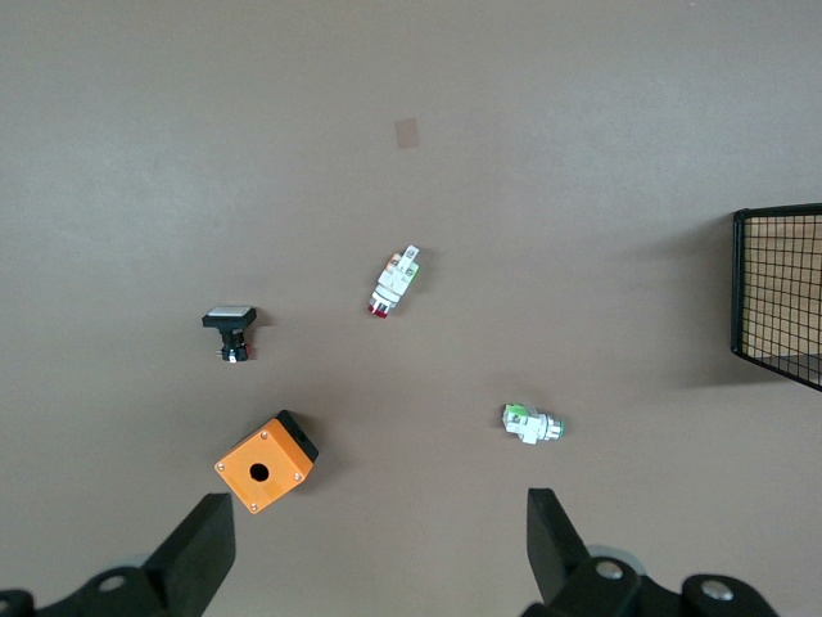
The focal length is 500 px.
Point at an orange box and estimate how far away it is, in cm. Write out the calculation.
Pixel: (272, 462)
Opposite edges: (249, 437), (289, 490)
Size in the image = √((289 - 249)² + (490 - 437)²) = 66 px
Physical size ≈ 7.3 cm
Distance from the camera = focal length × physical size / size in the image = 500 × 7.3 / 66 = 55.3 cm
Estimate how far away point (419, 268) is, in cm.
55.3
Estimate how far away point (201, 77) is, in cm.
53.1
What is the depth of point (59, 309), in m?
0.585
